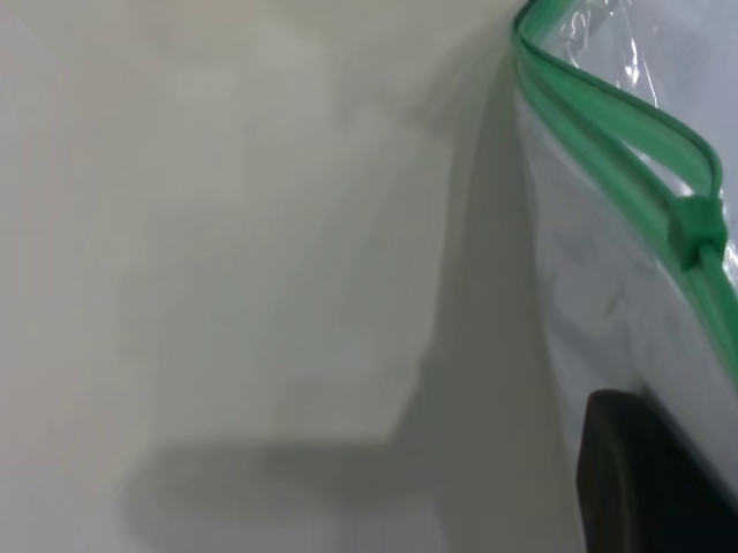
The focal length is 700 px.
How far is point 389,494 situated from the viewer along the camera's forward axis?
0.712ft

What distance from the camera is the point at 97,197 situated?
0.23 metres

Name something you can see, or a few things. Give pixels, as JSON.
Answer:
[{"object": "zipper", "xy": [623, 116]}]

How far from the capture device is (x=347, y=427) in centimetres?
22.1

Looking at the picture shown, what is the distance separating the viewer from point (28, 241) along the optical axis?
8.58 inches

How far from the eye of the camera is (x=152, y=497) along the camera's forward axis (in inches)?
8.17

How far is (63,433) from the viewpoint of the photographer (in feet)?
0.68

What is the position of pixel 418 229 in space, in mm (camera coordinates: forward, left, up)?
(242, -14, 19)

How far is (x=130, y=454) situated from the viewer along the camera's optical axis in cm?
20.9

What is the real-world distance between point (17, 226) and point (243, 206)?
2.69 inches

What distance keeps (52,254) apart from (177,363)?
0.166 feet

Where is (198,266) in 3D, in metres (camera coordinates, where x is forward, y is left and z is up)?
(0.225, 0.057, 0.006)

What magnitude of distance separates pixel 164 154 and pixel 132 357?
6.9 centimetres

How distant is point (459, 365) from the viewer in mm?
231
